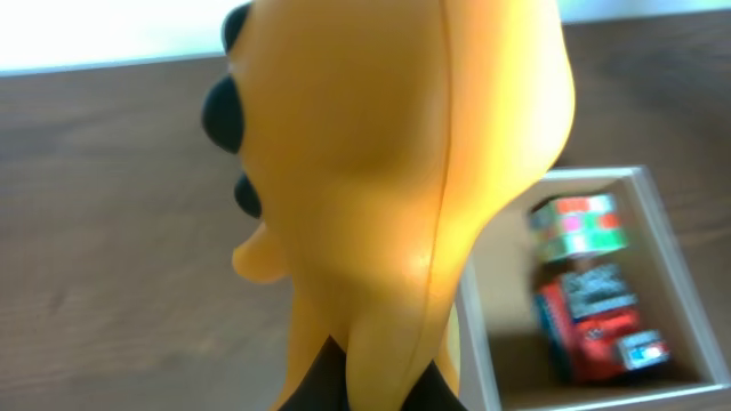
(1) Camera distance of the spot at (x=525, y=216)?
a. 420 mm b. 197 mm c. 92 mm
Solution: a
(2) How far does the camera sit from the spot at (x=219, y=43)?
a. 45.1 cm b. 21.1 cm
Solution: a
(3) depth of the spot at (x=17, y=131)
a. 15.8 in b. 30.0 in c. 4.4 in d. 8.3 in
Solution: a
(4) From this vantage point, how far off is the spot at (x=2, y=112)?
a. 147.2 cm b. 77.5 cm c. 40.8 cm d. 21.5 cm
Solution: c
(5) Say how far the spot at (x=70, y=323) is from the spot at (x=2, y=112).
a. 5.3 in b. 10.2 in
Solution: b
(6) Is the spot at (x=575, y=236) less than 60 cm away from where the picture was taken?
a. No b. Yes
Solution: b
